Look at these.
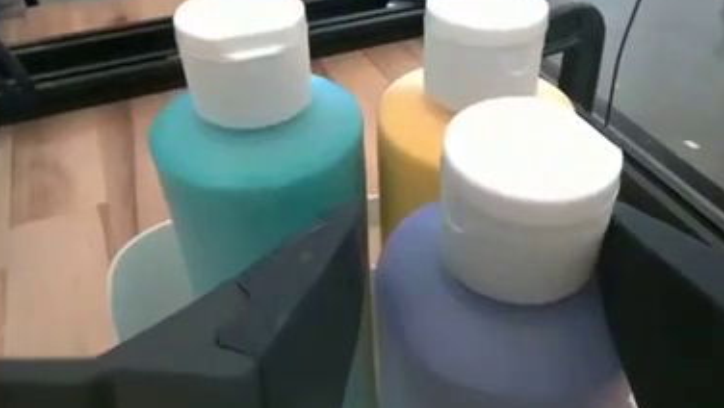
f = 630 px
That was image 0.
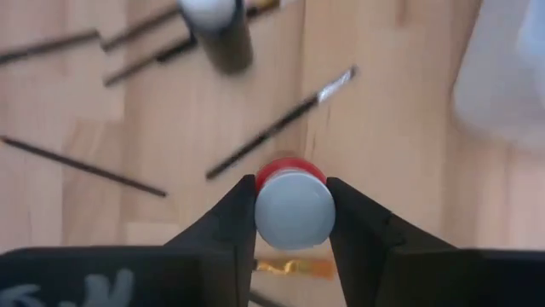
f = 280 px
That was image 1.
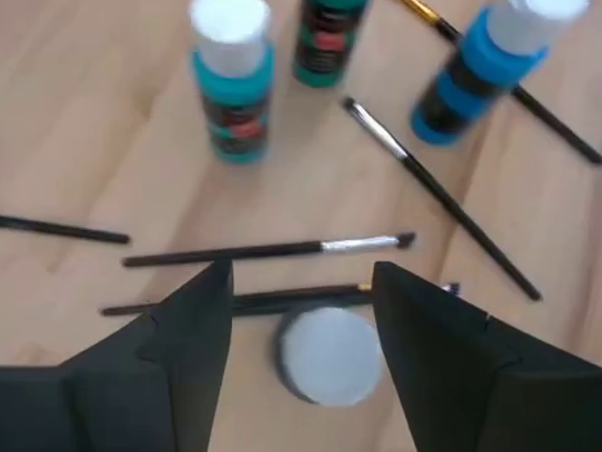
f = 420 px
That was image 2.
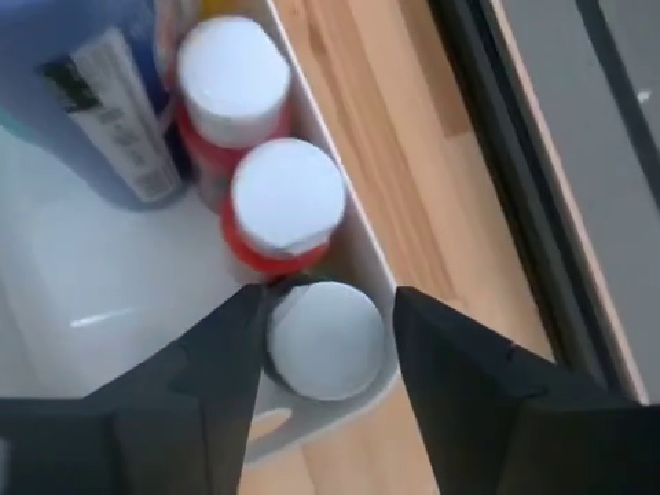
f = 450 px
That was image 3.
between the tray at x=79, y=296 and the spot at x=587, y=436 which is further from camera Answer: The tray at x=79, y=296
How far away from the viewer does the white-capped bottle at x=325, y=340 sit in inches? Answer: About 4.0 inches
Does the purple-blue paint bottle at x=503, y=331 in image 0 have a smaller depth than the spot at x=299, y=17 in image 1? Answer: Yes
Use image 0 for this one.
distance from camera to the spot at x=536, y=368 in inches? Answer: About 3.6 inches
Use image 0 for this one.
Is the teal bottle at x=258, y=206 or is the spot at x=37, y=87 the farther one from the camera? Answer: The spot at x=37, y=87
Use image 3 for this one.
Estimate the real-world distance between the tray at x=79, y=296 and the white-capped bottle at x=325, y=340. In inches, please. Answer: About 5.4 inches
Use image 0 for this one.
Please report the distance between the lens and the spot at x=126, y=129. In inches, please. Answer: About 15.5 inches
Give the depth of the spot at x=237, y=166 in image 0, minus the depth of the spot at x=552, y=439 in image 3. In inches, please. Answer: 3.2 inches
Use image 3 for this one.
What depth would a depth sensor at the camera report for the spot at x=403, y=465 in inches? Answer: About 8.1 inches
